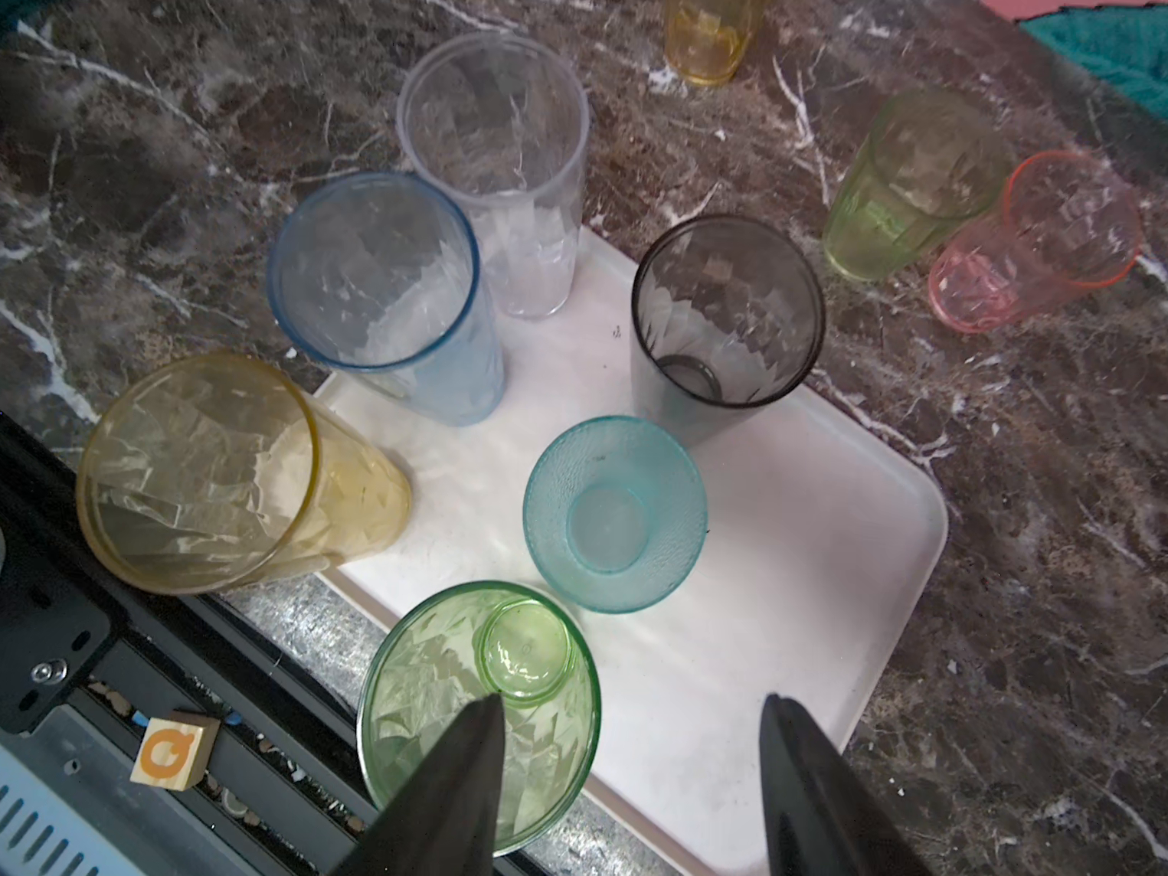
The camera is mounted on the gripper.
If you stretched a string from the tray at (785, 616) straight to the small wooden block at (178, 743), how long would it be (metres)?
0.352 metres.
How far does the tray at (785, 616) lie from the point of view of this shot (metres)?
0.329 metres.
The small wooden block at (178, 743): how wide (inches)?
1.4 inches.
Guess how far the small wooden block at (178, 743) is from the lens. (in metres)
0.281 metres.
